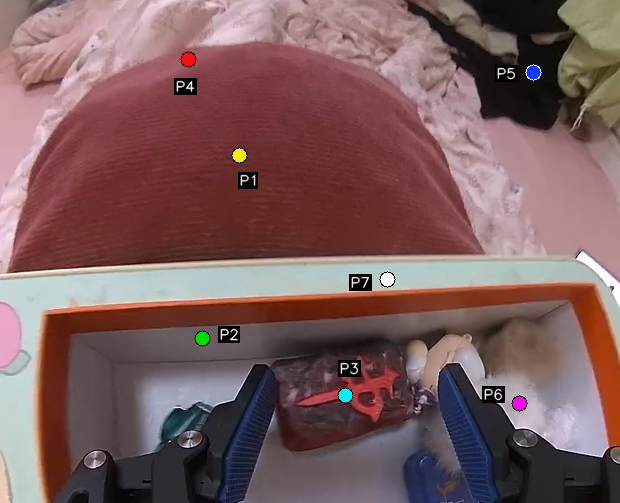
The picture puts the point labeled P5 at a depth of 771 mm.
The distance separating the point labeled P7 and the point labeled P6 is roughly 87 mm.
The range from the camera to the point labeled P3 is 121 mm.
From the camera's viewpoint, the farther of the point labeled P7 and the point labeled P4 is the point labeled P4.
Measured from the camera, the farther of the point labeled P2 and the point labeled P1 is the point labeled P1.
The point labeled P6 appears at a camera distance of 121 mm.
